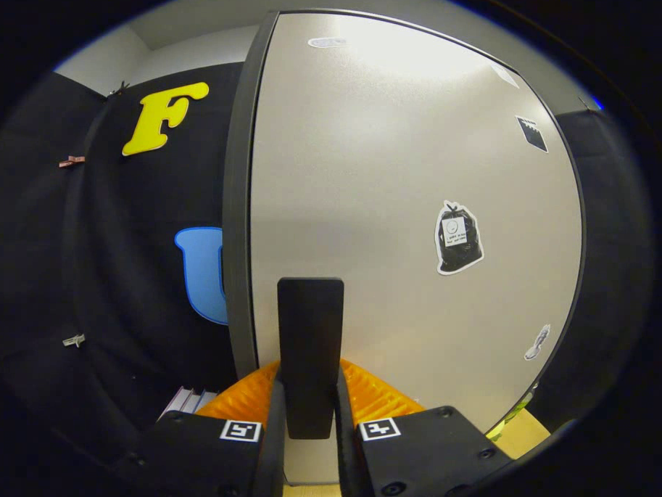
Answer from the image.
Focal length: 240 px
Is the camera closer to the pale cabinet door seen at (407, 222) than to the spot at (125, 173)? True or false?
True
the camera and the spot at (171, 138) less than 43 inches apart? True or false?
True
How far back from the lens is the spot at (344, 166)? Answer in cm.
13 centimeters
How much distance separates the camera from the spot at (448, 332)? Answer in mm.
149 millimeters
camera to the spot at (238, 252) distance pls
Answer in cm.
13 centimeters
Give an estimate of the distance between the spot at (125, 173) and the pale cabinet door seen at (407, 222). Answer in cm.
79 centimeters
